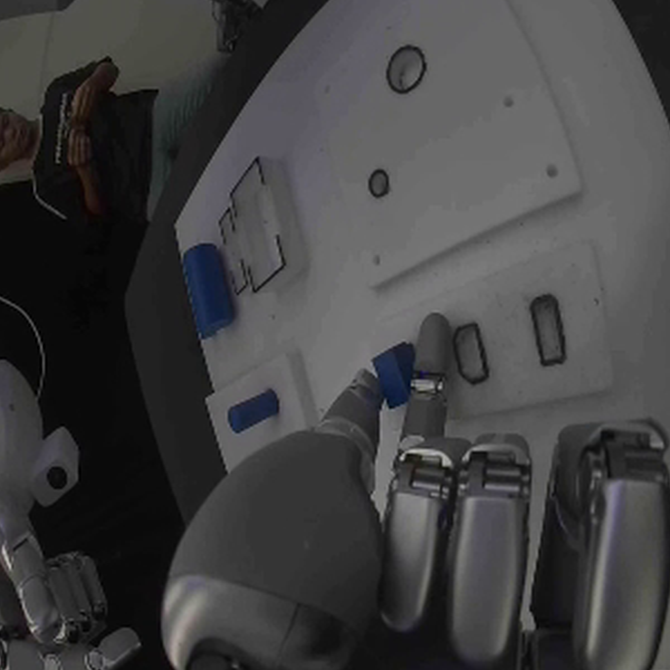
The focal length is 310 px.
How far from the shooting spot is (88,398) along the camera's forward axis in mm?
900

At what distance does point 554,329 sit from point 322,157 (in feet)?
0.51

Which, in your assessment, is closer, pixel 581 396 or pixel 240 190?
pixel 581 396

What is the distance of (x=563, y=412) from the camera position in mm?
115

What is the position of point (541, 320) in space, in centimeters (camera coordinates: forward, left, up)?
(11.3, -8.7, 0.8)

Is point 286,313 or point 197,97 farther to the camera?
point 197,97

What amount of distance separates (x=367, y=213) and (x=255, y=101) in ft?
0.47

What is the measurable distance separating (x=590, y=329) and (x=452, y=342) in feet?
0.21

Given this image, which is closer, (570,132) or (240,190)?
(570,132)

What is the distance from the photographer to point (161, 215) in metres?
0.38

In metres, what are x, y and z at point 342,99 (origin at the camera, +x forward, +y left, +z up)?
(0.164, -0.002, 0.111)

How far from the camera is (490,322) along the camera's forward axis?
0.421 ft

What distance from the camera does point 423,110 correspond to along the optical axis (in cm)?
13.6

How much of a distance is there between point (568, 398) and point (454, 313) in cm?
6.3

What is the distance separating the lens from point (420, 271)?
15.6 centimetres

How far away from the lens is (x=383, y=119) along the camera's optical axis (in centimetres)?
15.0

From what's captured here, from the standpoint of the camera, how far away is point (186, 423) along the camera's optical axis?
40.8cm

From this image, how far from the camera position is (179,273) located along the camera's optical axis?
353mm

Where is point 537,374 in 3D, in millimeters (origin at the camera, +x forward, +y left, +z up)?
(116, -88, -11)

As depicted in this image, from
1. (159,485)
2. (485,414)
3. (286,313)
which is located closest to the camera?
(485,414)

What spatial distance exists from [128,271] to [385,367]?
125.6 centimetres

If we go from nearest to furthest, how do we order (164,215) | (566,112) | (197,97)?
1. (566,112)
2. (164,215)
3. (197,97)

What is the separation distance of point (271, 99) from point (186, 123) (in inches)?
37.81
